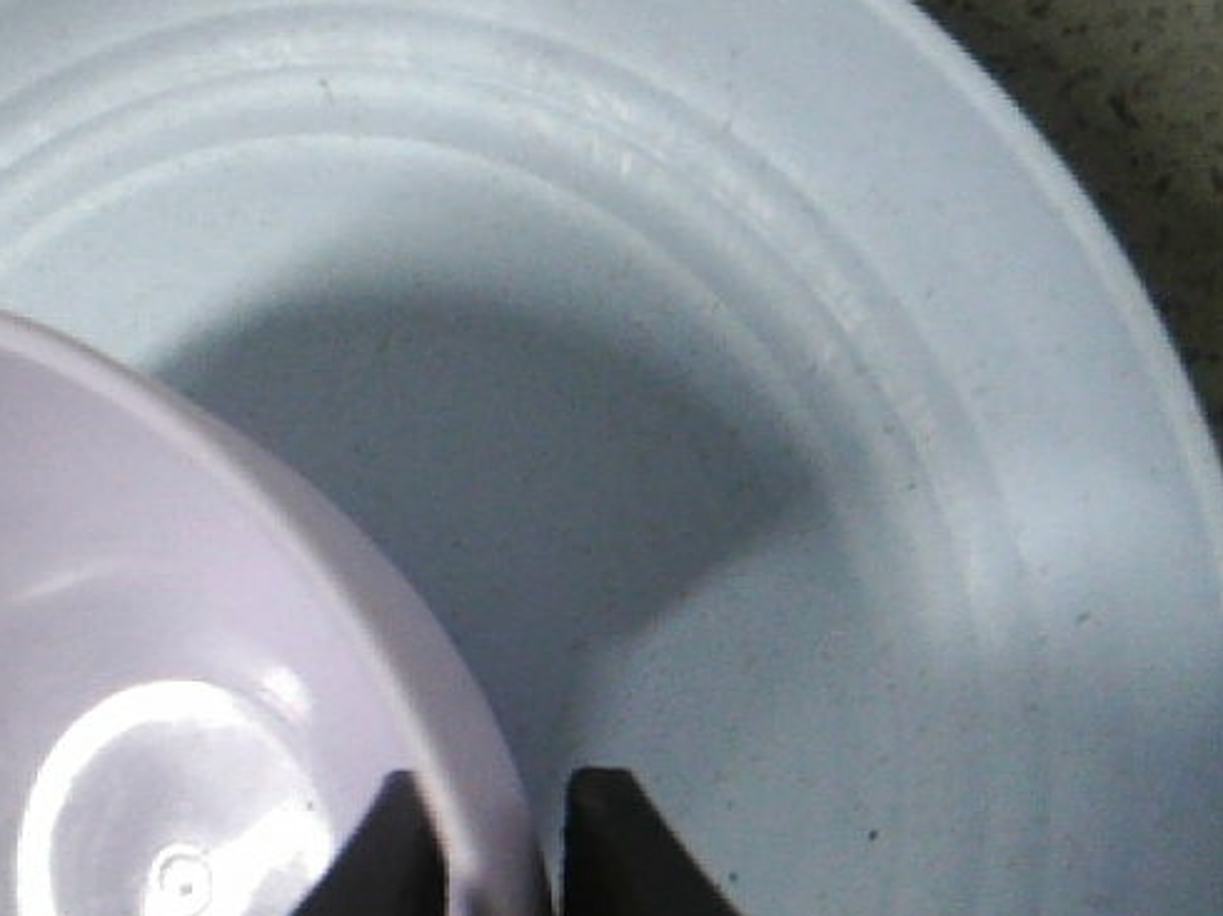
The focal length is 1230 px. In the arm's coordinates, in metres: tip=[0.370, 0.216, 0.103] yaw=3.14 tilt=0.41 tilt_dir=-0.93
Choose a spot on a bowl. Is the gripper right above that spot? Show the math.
Bowl: pixel (71, 685)
Going straight down, the gripper lands at: (519, 854)
Error right in the image ≈ -0.066 m
Error up in the image ≈ 0.009 m
Image right, in the arm's axes = (cos(yaw), sin(yaw)) = (cos(3.14), sin(3.14)) = (-1.000, 0.002)
Image up, in the arm's axes = (-sin(yaw), cos(yaw)) = (-0.002, -1.000)
Move = error right · image right + error up · image up = -0.066 · (-1.000, 0.002) + 0.009 · (-0.002, -1.000) = (0.066, -0.009) m
New position = tip + move = (0.370, 0.216) + (0.066, -0.009) = (0.436, 0.207) m
Distance to move = √(0.066² + (-0.009)²) = 0.067 m
Lined up (within 0.02 m)? 0.067 ≥ 0.02, so no
